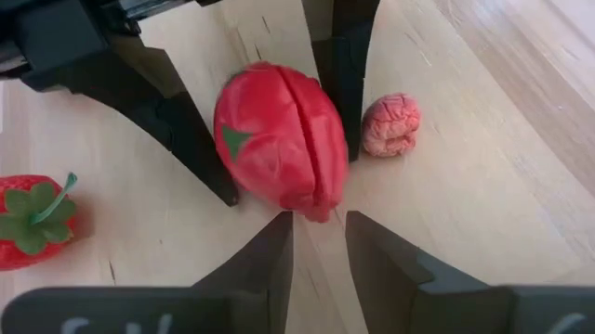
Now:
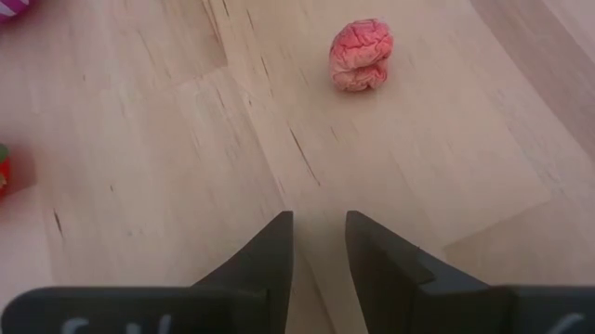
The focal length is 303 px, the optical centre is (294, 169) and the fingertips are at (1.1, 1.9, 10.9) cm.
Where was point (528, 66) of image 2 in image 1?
[550, 135]
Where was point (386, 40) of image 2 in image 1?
[415, 116]
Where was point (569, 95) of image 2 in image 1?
[593, 163]
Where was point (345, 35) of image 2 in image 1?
[378, 111]
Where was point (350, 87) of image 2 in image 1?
[380, 154]
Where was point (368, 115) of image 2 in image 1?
[396, 177]
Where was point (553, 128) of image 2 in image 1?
[579, 195]
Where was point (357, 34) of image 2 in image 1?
[388, 110]
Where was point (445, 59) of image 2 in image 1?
[470, 128]
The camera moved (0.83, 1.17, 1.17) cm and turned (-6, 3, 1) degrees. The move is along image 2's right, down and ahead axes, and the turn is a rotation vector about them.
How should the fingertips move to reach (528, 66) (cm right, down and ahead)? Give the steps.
Same point in image 1: (550, 135)
Lens distortion: small
Without the rotation = (550, 135) rotated by (6, -3, -1) degrees = (527, 100)
Parallax in y = 100 − 66 = 34 px
Pixels from centre = 100 − 169 = -69 px
Depth = (focal length × move down − pixels from centre × move ahead) ÷ parallax = (303 × 1.17 − (-69) × 1.17) ÷ 34 = (354.51 − (-80.73)) ÷ 34 = 435.24 ÷ 34 = 12.8 cm
Right of the camera = (x − centre x) × depth ÷ focal length = (528 − 294) × 12.8 ÷ 303 = 9.9 cm
Down from the camera = (y − centre y) × depth ÷ focal length = (66 − 169) × 12.8 ÷ 303 = -4.4 cm
From the fingertips = (right, down, depth) − fingertips = (9.9, -4.4, 12.8) − (1.1, 1.9, 10.9) = (8.8, -6.3, 1.9) cm
Would closing now pinch that exact spot? no
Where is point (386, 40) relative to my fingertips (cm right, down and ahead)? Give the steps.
Same point in image 1: (415, 116)
Lens distortion: small
Without the rotation = (415, 116) rotated by (6, -3, -1) degrees = (398, 82)
Parallax in y = 82 − 40 = 42 px
Pixels from centre = 82 − 169 = -87 px
Depth = (focal length × move down − pixels from centre × move ahead) ÷ parallax = (303 × 1.17 − (-87) × 1.17) ÷ 42 = (354.51 − (-101.79)) ÷ 42 = 456.3 ÷ 42 = 10.9 cm
Right of the camera = (x − centre x) × depth ÷ focal length = (386 − 294) × 10.9 ÷ 303 = 3.3 cm
Down from the camera = (y − centre y) × depth ÷ focal length = (40 − 169) × 10.9 ÷ 303 = -4.6 cm
From the fingertips = (right, down, depth) − fingertips = (3.3, -4.6, 10.9) − (1.1, 1.9, 10.9) = (2.2, -6.5, 0.0) cm
Would closing now pinch that exact spot? no
